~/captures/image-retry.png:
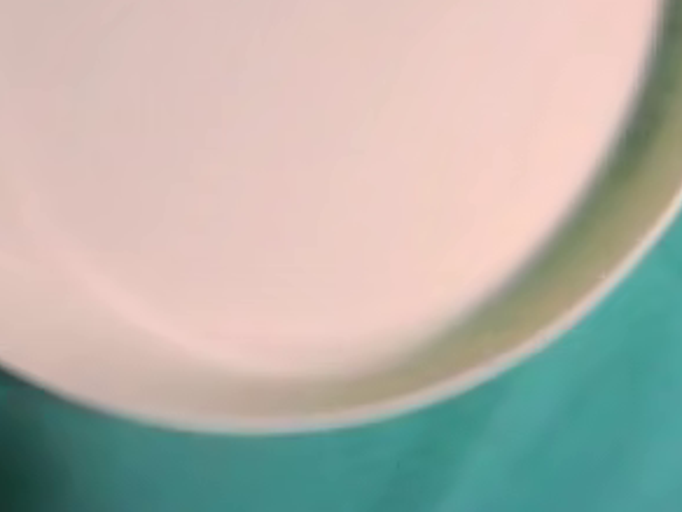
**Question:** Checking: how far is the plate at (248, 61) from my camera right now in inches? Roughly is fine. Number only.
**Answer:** 9

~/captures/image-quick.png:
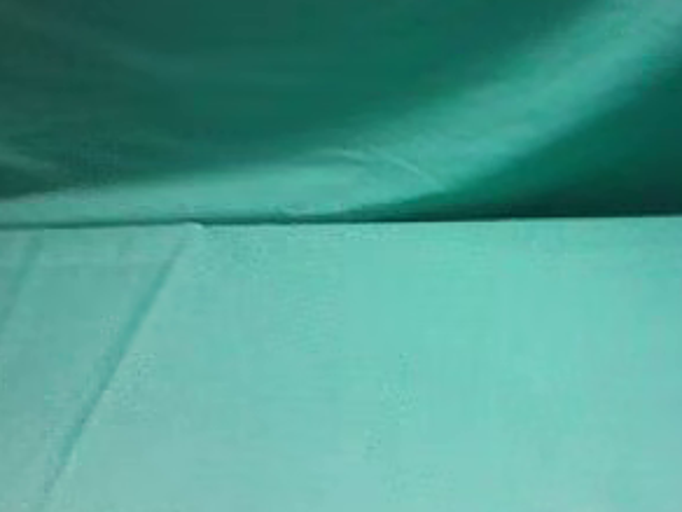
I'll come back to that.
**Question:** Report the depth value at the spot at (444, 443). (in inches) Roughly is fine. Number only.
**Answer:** 25

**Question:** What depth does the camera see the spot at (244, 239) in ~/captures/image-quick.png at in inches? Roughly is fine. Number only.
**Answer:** 33

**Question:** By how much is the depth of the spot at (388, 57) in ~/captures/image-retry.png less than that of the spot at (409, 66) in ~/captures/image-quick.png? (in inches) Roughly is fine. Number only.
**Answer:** 22

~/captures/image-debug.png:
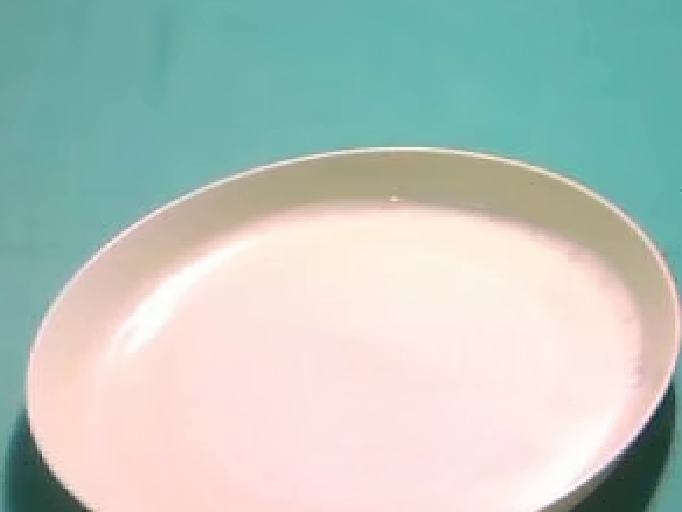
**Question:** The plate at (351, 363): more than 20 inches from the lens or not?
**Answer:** nope

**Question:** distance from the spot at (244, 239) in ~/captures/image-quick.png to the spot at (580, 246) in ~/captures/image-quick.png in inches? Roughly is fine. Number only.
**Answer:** 9

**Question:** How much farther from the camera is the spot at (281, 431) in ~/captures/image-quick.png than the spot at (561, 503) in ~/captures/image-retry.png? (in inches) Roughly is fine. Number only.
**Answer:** 17

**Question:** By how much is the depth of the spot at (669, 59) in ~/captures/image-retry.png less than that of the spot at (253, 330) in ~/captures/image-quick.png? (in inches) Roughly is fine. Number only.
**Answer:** 20

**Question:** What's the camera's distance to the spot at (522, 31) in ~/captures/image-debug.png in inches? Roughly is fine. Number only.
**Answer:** 21

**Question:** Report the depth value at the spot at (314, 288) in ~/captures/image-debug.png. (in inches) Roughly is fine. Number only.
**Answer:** 15

